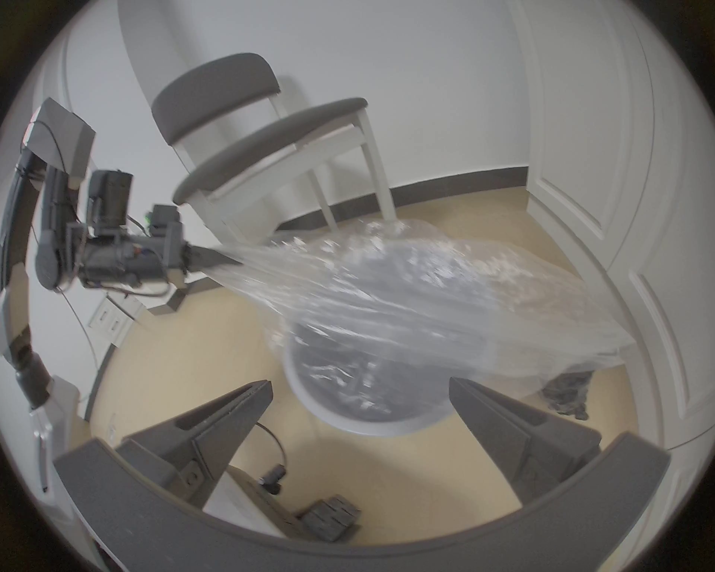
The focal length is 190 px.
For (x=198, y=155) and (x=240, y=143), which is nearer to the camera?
(x=240, y=143)

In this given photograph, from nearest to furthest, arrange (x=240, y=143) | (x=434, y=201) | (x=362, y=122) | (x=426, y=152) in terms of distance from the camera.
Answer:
(x=240, y=143) < (x=362, y=122) < (x=426, y=152) < (x=434, y=201)

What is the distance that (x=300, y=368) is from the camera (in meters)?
0.18

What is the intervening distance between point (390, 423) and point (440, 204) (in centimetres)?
81.4

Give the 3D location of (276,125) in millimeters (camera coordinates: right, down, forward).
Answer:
(-122, -243, 224)

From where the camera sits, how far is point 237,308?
2.379ft

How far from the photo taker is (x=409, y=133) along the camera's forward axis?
584mm

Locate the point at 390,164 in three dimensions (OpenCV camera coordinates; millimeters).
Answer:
(129, -484, 683)

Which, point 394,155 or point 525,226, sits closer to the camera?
point 525,226

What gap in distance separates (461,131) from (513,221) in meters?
0.38

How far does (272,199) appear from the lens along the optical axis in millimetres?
825

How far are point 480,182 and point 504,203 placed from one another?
145 millimetres

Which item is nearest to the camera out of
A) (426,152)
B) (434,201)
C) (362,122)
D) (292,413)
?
(362,122)

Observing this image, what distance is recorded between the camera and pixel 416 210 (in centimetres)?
75.5

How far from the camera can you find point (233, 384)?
18.83 inches

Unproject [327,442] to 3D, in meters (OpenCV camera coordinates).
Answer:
(-0.061, 0.308, 0.317)

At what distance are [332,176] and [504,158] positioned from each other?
2.376 feet

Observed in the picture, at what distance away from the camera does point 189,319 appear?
32.53 inches

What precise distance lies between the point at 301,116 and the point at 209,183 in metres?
0.17

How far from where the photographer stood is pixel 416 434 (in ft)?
0.93

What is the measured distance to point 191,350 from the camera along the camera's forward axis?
654 millimetres

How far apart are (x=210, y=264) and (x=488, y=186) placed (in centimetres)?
97.6

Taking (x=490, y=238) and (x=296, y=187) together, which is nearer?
(x=490, y=238)
